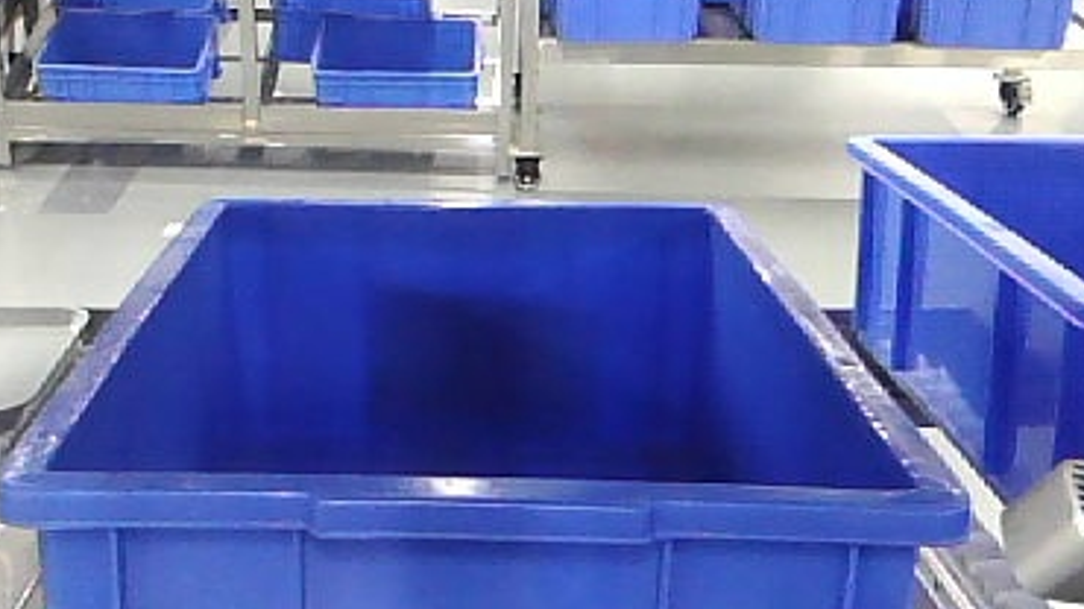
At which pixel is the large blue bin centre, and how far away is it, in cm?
(370, 522), 51.0 cm
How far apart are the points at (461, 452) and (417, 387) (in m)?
0.053
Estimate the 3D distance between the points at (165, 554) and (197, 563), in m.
0.012
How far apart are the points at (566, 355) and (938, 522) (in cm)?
47.2
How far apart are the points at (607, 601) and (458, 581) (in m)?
0.057
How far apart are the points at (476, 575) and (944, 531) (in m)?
0.170
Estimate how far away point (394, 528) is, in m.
0.510
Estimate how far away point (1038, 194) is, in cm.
119.9
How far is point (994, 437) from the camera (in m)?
0.921
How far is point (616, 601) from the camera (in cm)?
54.0
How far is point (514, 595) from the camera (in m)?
0.542
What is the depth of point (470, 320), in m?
0.976
